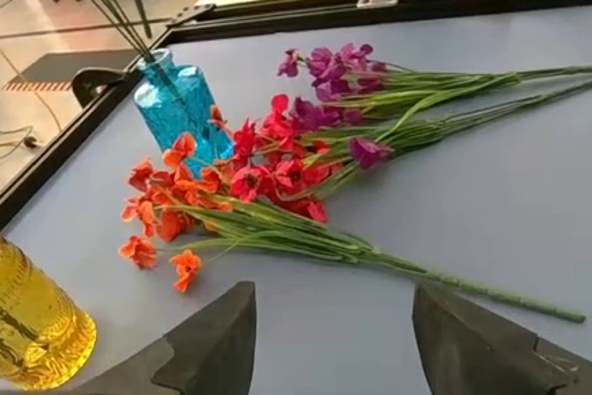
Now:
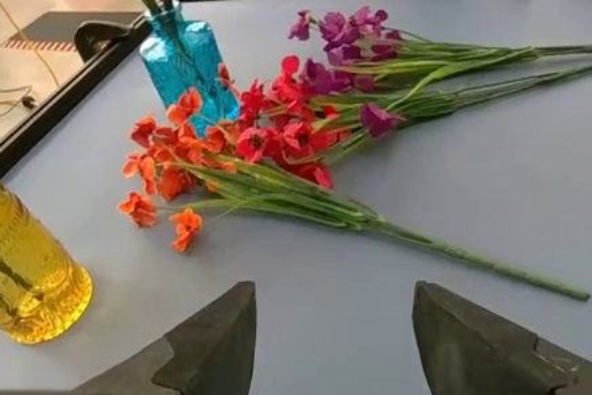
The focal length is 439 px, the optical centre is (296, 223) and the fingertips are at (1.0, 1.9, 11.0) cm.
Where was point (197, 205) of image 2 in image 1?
[196, 245]
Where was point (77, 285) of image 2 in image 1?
[81, 331]
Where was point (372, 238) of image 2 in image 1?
[368, 270]
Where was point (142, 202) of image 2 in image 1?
[142, 245]
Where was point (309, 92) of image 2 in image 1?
[299, 128]
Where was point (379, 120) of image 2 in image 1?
[368, 153]
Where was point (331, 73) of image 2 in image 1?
[320, 109]
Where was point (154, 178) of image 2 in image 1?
[153, 221]
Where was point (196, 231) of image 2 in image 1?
[195, 271]
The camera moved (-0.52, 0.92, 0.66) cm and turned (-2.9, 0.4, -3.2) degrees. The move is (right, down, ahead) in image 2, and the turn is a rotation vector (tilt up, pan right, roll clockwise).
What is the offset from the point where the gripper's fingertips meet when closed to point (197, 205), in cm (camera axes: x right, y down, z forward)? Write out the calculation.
Match in image 1: (196, 245)
Lens distortion: small
Corrected for the turn = (196, 245) rotated by (2.9, -0.4, 3.2) degrees = (192, 217)
Shift in y = 217 - 205 = 12 px
Pixels from centre = 217 - 223 = -6 px
Depth = (focal length × move down - pixels from centre × move ahead) / shift = (439 × 0.92 - (-6) × 0.66) / 12 = (403.88 - (-3.96)) / 12 = 407.84 / 12 = 34.0 cm
Right of the camera = (x - centre x) × depth / focal length = (197 - 296) × 34.0 / 439 = -7.7 cm
Down from the camera = (y - centre y) × depth / focal length = (205 - 223) × 34.0 / 439 = -1.4 cm
From the fingertips = (right, down, depth) - fingertips = (-7.7, -1.4, 34.0) - (1.0, 1.9, 11.0) = (-8.7, -3.3, 23.0) cm
Would closing now pinch that exact spot? no
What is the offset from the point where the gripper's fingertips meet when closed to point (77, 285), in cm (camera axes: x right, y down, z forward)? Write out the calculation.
Match in image 1: (81, 331)
Lens distortion: small, but there's too little parallax to triangulate reliably
Depth ≈ 29.1 cm
Right of the camera ≈ -14.7 cm
Down from the camera ≈ 4.1 cm
From the fingertips = (right, down, depth) - fingertips = (-14.7, 4.1, 29.1) - (1.0, 1.9, 11.0) = (-15.7, 2.2, 18.1) cm
Would closing now pinch that exact spot? no
